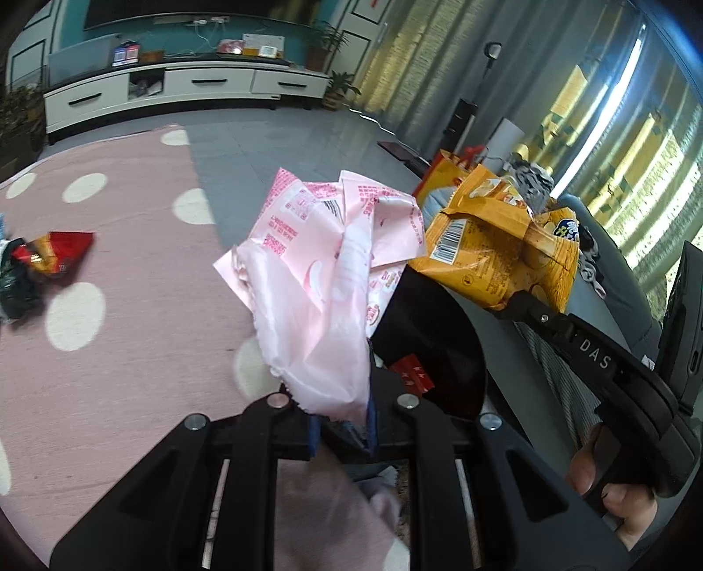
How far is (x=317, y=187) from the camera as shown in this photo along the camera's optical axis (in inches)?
4.52

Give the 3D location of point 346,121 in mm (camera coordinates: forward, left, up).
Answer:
(1981, -35, 1372)

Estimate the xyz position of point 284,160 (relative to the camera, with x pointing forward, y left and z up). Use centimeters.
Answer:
(123.9, 28.5, 62.4)

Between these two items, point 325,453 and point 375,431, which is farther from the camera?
point 325,453

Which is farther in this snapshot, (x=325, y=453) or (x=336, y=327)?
(x=325, y=453)

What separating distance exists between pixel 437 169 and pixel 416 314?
1.04m

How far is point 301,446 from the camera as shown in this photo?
0.212 ft

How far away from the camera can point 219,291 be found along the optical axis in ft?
0.70

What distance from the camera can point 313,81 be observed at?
162.1 centimetres

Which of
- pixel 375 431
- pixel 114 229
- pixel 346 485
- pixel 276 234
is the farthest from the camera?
pixel 114 229

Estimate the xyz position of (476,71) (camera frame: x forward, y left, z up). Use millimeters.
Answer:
(1350, -1002, 1581)

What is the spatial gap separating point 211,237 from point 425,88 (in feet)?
7.93

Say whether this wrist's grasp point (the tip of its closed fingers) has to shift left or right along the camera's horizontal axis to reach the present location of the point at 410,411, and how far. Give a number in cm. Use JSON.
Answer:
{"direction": "right", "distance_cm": 2.0}

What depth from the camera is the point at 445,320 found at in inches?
12.05

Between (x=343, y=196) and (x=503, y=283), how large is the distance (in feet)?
0.48

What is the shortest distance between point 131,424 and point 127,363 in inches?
1.81

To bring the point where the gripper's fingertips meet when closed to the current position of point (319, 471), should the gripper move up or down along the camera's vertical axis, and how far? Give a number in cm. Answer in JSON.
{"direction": "down", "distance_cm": 10.0}

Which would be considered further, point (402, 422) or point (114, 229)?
point (114, 229)

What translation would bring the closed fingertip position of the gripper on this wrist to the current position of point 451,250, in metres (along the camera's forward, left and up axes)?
(0.060, -0.082, 0.061)

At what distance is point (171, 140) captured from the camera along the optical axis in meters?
0.33

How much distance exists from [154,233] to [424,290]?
30.0 centimetres

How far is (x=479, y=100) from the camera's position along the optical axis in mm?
1433

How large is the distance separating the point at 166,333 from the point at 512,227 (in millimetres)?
266

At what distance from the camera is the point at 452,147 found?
1.55 m

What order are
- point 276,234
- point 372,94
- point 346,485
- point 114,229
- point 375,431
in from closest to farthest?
point 375,431
point 276,234
point 346,485
point 114,229
point 372,94

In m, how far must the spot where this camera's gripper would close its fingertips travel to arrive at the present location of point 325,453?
0.10

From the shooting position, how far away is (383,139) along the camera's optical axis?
1.98 meters
